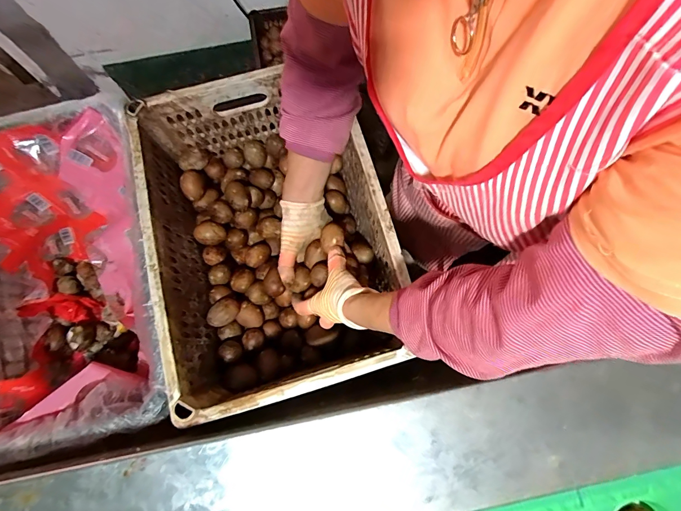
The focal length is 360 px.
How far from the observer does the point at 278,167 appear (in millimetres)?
680

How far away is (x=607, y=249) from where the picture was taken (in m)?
0.17

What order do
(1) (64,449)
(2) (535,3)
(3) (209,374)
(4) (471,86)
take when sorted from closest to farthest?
(2) (535,3) → (4) (471,86) → (1) (64,449) → (3) (209,374)

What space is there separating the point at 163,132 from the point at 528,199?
1.747 ft

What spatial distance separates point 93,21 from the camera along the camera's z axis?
1074mm

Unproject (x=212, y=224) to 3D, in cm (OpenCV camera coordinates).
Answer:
(-20.3, -5.0, 56.8)

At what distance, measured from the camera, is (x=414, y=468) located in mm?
363

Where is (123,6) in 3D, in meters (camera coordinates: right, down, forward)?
(-0.682, -0.783, 1.120)

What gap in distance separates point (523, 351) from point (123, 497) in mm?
398

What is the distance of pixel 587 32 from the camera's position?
0.479 ft

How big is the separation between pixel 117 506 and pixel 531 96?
0.49 m

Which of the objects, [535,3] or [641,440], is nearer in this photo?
[535,3]

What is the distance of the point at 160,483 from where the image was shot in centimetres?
35.7

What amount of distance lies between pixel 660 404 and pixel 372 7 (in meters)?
0.48

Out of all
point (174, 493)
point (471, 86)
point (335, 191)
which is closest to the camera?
point (471, 86)

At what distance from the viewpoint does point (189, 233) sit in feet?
1.89

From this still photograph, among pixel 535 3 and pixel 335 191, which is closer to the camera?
pixel 535 3

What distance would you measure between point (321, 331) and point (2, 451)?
1.302 ft

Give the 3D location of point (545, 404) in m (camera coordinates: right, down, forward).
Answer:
(0.217, 0.157, 0.375)

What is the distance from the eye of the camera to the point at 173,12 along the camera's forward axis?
118.6 cm

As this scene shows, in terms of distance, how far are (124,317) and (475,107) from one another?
53.4 centimetres

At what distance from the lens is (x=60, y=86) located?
116.8 centimetres

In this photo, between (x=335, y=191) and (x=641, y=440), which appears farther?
(x=335, y=191)
